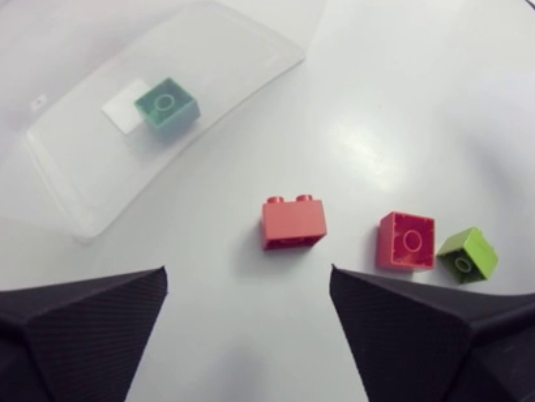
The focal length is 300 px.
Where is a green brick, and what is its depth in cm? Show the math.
Position in the image: (168, 107)
Edge pixels: (147, 124), (189, 94)
Apparent size = sqrt((189 - 147)^2 + (124 - 94)^2) = 52 px
Actual size ≈ 3.2 cm
Distance = focal length * actual size / apparent size = 300 * 3.2 / 52 = 18.5 cm
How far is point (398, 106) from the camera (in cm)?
21.0
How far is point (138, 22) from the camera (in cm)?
24.5
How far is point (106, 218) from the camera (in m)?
0.18
